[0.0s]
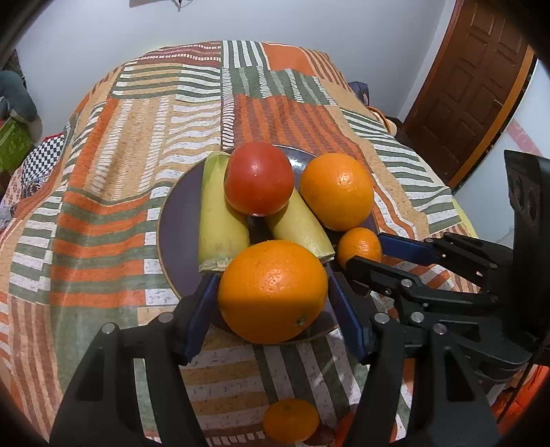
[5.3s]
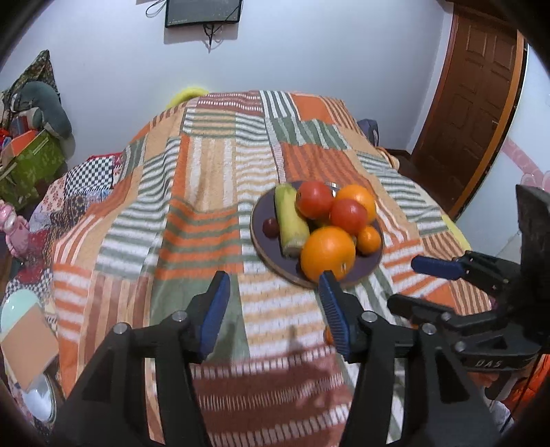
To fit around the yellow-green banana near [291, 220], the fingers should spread 33mm.
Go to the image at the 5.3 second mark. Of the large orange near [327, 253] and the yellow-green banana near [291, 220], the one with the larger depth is the yellow-green banana.
